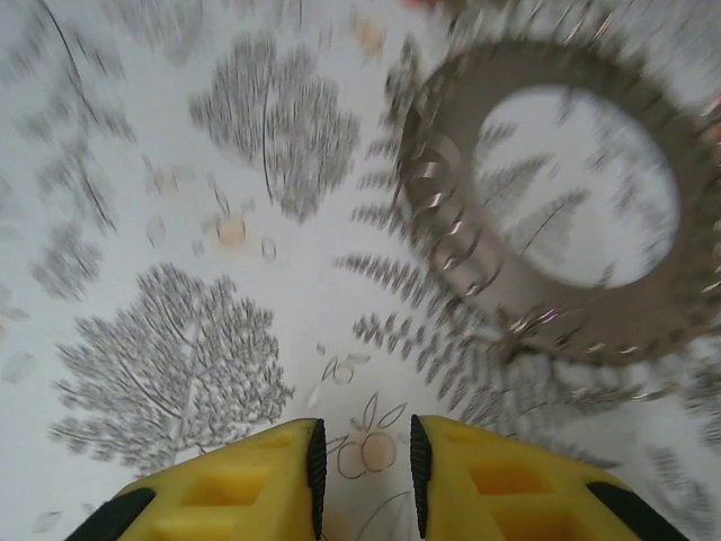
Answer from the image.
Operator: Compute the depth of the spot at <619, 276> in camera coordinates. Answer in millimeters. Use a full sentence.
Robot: The camera is separated from the spot at <619, 276> by 160 mm.
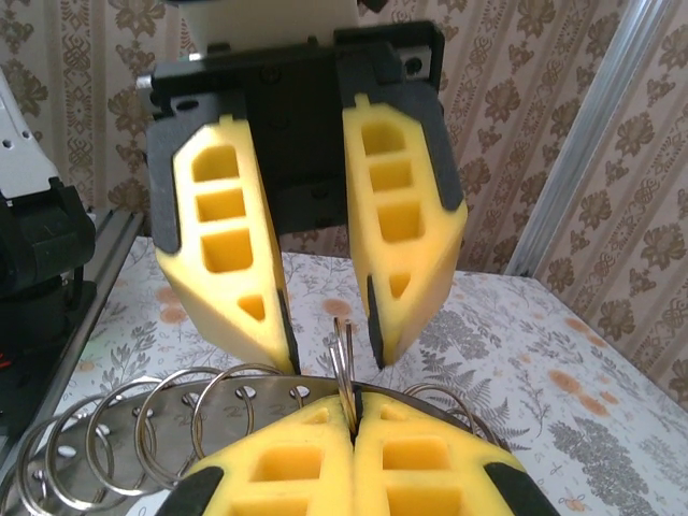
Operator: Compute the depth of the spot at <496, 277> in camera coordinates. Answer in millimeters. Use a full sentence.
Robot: The camera is separated from the spot at <496, 277> by 767 mm.
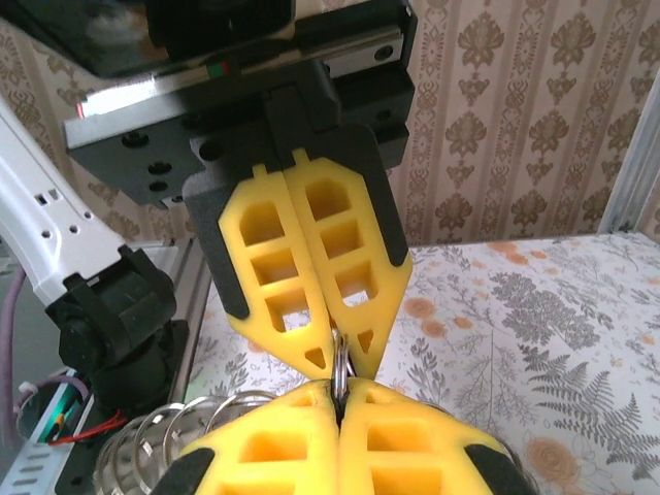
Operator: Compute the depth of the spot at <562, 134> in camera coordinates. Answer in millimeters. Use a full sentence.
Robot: The camera is separated from the spot at <562, 134> by 660 mm.
